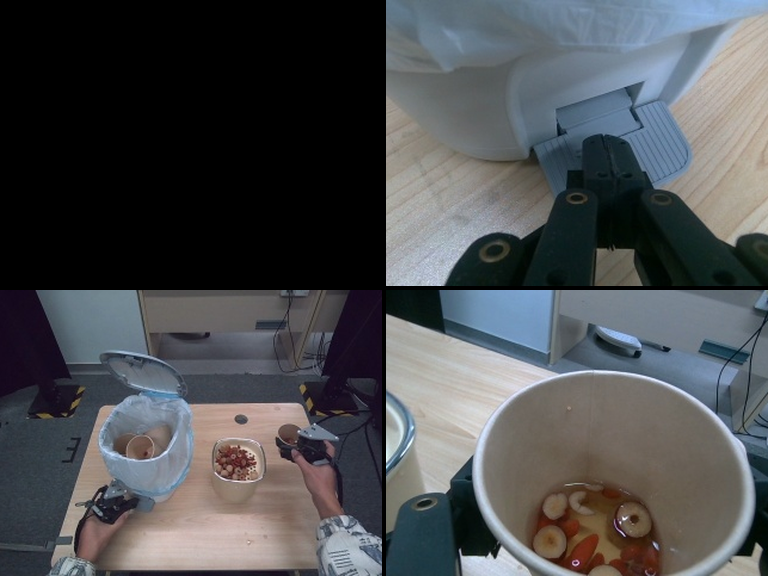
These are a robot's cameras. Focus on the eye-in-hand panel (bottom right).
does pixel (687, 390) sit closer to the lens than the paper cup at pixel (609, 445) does no
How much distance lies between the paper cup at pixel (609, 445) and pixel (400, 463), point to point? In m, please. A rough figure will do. 0.09 metres
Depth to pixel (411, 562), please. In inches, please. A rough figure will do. 2 inches
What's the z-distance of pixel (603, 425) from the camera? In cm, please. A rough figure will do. 11 centimetres
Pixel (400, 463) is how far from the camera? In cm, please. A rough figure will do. 10 centimetres
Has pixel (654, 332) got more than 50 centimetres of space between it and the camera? yes
